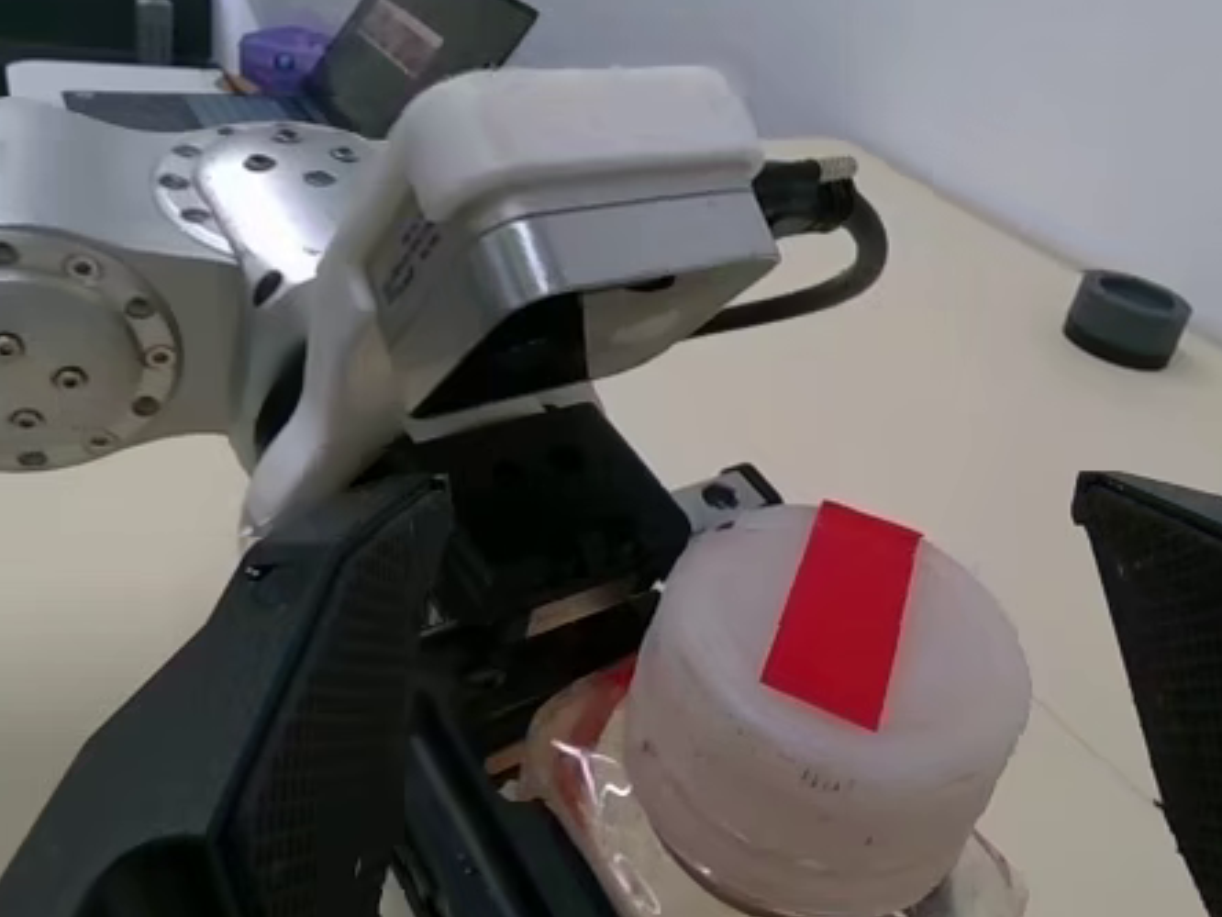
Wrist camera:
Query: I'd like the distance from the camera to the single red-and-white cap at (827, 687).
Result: 10.3 centimetres
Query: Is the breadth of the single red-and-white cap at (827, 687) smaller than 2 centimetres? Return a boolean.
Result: false
